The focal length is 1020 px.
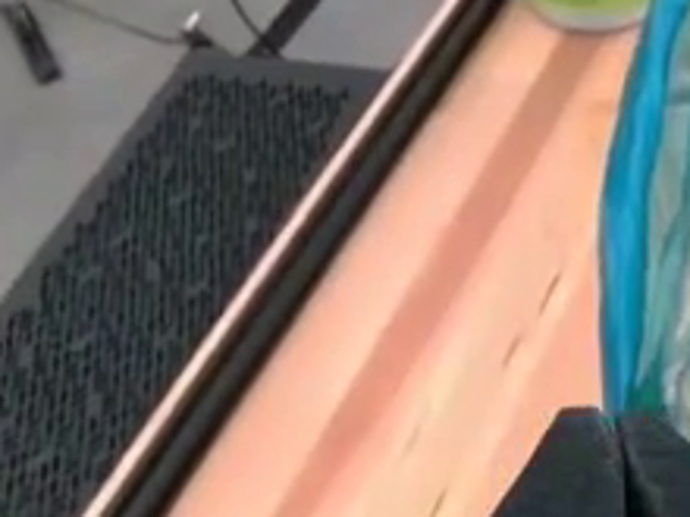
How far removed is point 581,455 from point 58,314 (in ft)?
2.870

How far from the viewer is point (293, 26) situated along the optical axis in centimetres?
210.8

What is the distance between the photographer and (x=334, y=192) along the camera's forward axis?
0.622 meters

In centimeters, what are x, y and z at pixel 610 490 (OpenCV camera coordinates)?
(2.2, 1.9, 8.0)

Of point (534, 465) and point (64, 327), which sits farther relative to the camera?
point (64, 327)

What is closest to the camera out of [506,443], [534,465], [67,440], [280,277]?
[534,465]

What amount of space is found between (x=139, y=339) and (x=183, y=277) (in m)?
0.067

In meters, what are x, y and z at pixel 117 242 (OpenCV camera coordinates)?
(-0.197, -0.013, 0.959)

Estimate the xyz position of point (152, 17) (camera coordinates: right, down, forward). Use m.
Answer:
(-0.394, -0.508, 2.269)

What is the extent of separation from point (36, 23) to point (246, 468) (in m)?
2.033

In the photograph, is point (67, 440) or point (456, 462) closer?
point (456, 462)

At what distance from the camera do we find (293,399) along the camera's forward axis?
54.5cm

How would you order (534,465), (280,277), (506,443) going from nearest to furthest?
(534,465) → (506,443) → (280,277)

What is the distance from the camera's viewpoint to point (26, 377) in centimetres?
88.4

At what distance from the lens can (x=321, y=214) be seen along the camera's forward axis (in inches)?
24.15

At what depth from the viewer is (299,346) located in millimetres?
567

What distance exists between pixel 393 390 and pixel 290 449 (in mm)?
60

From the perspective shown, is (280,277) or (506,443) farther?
(280,277)

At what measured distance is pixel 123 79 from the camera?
2144 millimetres

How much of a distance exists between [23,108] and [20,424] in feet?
4.735

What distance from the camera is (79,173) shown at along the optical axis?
1.989m

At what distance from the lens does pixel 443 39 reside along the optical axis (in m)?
0.689

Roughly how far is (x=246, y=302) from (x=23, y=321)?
41.2 cm
